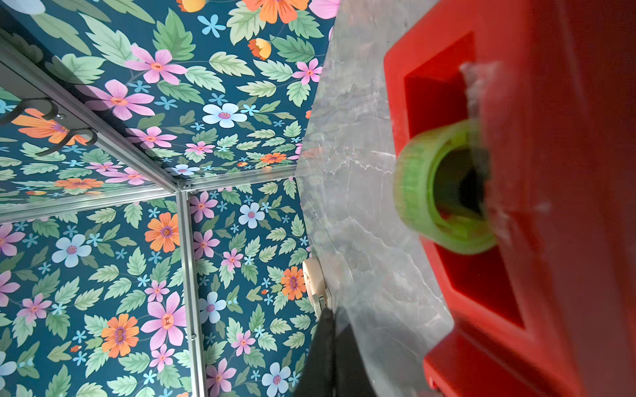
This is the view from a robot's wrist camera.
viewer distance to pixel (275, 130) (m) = 0.59
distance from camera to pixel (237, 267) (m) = 0.79
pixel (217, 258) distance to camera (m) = 0.78
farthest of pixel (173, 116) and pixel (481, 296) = pixel (173, 116)
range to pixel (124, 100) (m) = 0.39
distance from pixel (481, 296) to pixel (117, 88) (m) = 0.54
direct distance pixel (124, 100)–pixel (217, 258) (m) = 0.53
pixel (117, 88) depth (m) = 0.37
